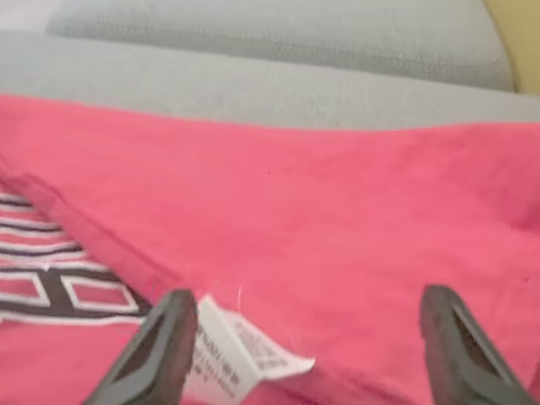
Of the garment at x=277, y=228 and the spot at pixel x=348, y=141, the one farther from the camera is the spot at pixel x=348, y=141.
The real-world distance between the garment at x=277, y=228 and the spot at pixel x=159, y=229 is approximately 4 cm.
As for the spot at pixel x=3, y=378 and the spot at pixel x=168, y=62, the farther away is the spot at pixel x=168, y=62.
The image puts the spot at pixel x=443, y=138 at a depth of 25 cm.
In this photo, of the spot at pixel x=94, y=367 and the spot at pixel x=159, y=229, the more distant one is the spot at pixel x=159, y=229.
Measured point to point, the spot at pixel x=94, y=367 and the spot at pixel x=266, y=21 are 54 cm apart.
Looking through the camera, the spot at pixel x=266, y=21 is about 64 cm away.
